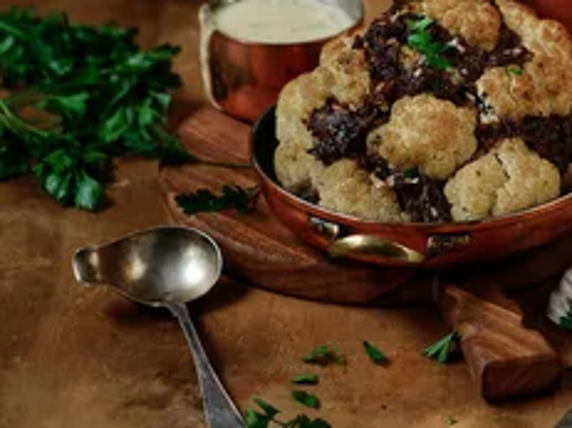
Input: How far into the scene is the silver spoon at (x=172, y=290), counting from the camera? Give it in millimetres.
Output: ~1610 mm.
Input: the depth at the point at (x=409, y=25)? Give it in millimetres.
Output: ~1659 mm.
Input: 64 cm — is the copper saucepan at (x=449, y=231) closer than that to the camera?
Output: No.
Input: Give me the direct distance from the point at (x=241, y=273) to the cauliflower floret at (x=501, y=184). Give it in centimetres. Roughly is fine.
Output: ~15 cm.
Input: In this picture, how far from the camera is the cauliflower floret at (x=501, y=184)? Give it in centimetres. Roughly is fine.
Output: ~159 cm.
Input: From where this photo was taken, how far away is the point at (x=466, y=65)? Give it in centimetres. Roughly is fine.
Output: ~164 cm.
